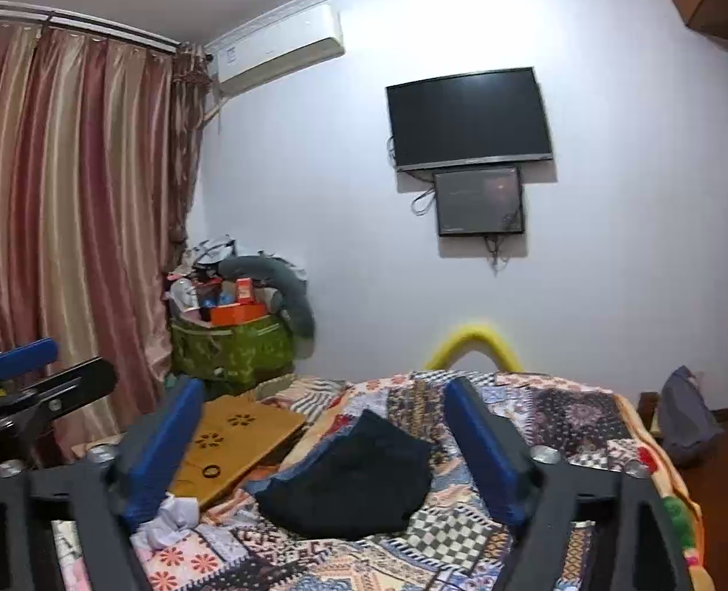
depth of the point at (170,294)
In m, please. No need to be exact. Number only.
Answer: 1.8
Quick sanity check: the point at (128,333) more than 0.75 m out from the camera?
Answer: Yep
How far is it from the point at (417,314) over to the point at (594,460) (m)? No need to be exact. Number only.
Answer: 1.2
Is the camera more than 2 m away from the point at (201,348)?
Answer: Nope
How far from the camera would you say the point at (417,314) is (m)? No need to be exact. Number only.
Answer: 1.7
